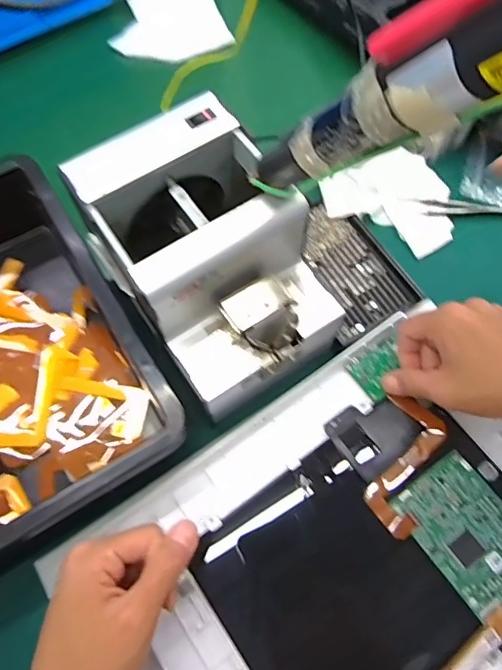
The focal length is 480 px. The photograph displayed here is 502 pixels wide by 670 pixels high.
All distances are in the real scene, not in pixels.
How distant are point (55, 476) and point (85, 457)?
2.7 centimetres

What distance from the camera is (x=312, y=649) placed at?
50.8cm

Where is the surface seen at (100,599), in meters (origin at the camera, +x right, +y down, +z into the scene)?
(-0.083, 0.146, 0.260)

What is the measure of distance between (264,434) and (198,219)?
0.174 m

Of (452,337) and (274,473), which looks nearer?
(452,337)

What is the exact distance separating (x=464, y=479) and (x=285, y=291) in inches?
7.75

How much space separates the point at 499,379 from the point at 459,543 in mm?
125

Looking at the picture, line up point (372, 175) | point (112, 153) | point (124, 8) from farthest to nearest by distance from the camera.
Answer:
point (124, 8), point (372, 175), point (112, 153)

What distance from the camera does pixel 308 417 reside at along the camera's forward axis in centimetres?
38.6

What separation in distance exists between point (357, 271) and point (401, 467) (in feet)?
0.585

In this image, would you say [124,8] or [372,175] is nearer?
[372,175]

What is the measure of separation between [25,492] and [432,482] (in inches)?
12.45

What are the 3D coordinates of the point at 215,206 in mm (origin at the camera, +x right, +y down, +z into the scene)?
(-30, -107, 398)

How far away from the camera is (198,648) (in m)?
0.325

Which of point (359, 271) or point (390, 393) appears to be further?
point (359, 271)

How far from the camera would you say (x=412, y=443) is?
14.54 inches

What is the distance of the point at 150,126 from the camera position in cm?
33.6

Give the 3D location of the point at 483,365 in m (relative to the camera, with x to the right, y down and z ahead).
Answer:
(0.156, 0.020, 0.321)

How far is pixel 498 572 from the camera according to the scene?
336 millimetres

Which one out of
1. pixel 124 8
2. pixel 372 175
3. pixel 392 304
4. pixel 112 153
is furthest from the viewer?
pixel 124 8

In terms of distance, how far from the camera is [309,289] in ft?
1.176

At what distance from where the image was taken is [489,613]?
0.326 m

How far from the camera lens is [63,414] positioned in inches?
15.32
